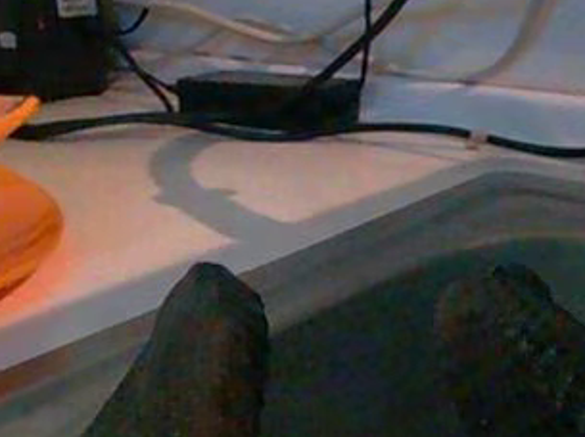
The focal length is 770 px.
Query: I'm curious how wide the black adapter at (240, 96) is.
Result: around 3.9 cm
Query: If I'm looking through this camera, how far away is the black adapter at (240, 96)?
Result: around 53.4 cm
